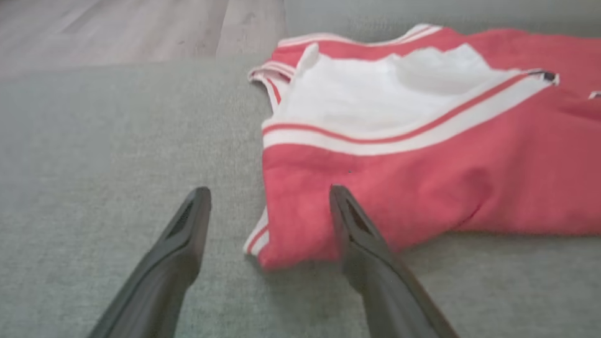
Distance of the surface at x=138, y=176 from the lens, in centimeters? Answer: Around 14.8 centimetres
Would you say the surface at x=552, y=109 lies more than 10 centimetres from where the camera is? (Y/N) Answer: Y
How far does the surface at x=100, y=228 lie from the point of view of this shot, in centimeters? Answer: Around 12.5 centimetres
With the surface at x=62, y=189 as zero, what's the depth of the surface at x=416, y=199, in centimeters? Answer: Around -2.2 centimetres
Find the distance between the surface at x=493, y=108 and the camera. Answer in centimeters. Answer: Around 15.4 centimetres
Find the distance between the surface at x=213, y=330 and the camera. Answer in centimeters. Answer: Around 9.9 centimetres
